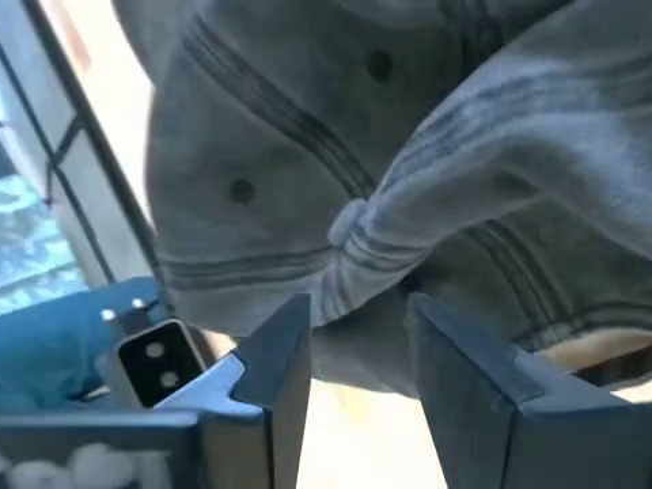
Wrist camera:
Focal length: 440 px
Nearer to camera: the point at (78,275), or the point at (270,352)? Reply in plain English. The point at (270,352) sits closer.
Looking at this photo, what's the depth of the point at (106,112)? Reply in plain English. The camera is 274 mm from the point at (106,112).
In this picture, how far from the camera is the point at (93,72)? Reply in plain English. About 273 mm from the camera.
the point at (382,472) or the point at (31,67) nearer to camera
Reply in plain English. The point at (382,472) is closest.
